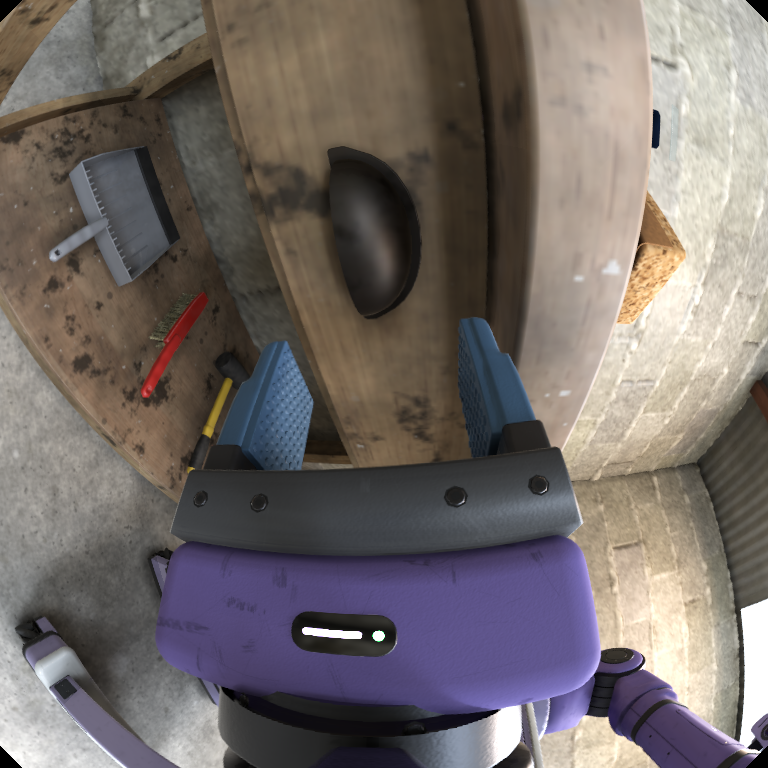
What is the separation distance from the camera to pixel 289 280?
181 millimetres

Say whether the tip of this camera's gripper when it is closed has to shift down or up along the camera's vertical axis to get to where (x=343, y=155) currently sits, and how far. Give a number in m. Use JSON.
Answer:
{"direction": "up", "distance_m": 0.101}

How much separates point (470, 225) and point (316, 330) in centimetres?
11.8

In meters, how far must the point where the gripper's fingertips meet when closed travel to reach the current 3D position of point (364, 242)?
0.057

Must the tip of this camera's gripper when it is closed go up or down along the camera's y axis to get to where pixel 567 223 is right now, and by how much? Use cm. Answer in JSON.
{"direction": "up", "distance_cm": 4.8}

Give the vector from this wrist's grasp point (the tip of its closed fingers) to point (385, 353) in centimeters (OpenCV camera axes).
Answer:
(0.4, -1.3, 8.4)

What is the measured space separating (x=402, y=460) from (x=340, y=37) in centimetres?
33.2

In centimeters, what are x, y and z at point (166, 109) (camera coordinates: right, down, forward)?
(-53.9, -68.0, 44.0)

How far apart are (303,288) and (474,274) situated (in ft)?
0.333

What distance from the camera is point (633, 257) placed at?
9.1 cm

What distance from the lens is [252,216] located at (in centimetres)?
68.0

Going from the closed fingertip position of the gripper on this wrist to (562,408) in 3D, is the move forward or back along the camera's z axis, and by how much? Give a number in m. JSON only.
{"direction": "forward", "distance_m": 0.024}

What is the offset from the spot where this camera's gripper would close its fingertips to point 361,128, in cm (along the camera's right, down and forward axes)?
(-0.8, -11.2, -1.6)

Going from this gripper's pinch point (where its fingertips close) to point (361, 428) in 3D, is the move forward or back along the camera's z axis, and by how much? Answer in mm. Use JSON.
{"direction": "forward", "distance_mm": 150}

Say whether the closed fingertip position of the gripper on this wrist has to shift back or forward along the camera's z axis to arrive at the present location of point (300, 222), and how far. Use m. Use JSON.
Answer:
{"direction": "forward", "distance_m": 0.022}

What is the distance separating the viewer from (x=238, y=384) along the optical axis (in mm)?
768

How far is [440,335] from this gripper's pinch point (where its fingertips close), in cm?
8.2

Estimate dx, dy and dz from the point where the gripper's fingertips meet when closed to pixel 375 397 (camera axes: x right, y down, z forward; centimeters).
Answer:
(-0.4, 1.9, 11.8)

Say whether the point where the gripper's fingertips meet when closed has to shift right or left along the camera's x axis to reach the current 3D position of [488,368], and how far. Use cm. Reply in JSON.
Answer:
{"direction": "right", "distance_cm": 3.4}

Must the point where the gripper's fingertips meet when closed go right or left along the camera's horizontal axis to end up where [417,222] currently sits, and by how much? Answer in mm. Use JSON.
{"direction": "right", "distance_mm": 20}
